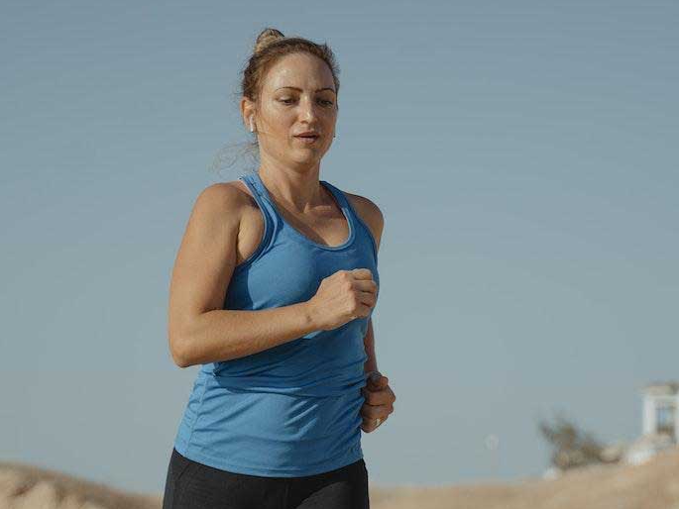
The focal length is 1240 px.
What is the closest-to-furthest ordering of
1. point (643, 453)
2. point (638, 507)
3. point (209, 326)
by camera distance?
point (209, 326) → point (638, 507) → point (643, 453)

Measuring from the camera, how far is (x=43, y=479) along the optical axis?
488 inches

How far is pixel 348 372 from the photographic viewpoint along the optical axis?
9.81 feet

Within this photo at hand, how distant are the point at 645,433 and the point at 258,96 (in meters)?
54.1

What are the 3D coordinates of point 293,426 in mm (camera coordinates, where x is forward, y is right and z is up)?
(2883, -106, -401)

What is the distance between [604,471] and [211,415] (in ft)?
39.6

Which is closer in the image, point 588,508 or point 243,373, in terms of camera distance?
point 243,373

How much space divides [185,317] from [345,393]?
1.43ft

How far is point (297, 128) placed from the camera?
120 inches

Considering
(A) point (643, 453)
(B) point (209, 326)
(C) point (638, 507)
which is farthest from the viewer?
(A) point (643, 453)

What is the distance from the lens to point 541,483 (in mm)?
14588

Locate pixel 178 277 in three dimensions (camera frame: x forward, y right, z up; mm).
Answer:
(2879, -375, -54)

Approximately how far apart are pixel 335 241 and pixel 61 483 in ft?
32.9

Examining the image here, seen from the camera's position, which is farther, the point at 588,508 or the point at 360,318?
the point at 588,508

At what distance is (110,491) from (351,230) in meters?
10.3

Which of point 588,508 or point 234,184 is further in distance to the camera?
point 588,508

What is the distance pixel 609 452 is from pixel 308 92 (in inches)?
1820

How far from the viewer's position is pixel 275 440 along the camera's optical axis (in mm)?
2882

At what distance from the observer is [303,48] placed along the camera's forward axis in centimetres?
313

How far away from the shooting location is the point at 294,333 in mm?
2768

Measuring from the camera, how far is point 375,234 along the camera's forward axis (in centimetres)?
335

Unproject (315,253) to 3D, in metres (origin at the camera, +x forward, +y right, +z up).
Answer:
(2.92, -0.06, 0.00)

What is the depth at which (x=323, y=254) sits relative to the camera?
9.63 ft
